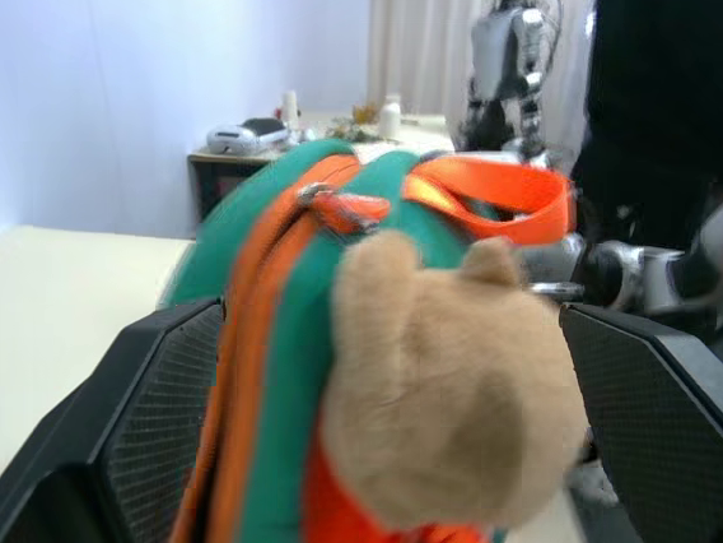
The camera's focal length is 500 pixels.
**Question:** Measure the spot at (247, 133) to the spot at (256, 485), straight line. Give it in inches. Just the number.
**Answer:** 40.9

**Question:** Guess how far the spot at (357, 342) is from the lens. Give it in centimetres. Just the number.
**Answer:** 12.0

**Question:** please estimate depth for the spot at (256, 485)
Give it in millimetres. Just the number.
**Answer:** 145

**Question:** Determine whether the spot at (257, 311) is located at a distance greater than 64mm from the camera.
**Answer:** yes

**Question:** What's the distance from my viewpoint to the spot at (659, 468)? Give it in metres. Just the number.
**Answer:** 0.070

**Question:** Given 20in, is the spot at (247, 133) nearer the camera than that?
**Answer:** no

